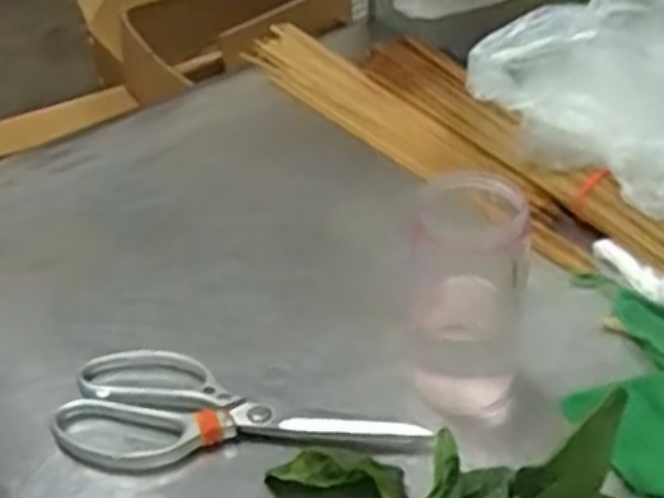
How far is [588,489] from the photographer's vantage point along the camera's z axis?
1.591 ft

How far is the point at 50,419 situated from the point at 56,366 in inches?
2.12

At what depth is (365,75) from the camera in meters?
0.933

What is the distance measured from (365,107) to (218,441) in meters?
0.478

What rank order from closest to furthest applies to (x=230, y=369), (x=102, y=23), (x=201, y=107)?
(x=230, y=369), (x=201, y=107), (x=102, y=23)

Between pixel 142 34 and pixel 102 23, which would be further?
pixel 102 23

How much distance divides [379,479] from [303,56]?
1.873 ft

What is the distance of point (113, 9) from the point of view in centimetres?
237.0

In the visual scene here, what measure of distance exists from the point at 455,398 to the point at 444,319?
5.0 cm

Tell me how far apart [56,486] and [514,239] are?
0.302 m

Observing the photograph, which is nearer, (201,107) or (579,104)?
(579,104)

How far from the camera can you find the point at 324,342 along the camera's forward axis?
24.60 inches

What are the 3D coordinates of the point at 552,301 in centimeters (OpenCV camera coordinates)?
(15.9, 3.8, 67.3)

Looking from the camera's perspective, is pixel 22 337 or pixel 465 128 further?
pixel 465 128

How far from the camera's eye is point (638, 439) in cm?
54.5

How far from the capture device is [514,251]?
0.511m

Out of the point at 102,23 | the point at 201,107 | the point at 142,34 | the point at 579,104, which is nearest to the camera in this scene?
the point at 579,104

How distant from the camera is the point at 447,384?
58.5cm

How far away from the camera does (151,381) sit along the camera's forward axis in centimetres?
59.1

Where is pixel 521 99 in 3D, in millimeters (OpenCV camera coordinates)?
(136, -107, 664)

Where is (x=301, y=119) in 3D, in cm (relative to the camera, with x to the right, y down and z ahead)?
(-2.7, -11.4, 80.8)

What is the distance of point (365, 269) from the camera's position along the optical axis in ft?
2.135

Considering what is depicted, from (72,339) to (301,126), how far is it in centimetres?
27.4
